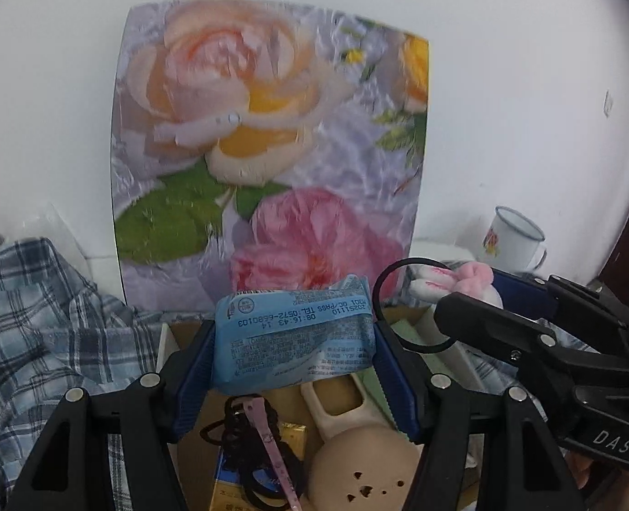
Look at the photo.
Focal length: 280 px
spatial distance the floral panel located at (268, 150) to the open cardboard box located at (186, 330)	6 inches
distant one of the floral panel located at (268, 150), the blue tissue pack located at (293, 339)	The floral panel
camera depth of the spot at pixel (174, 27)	6 inches
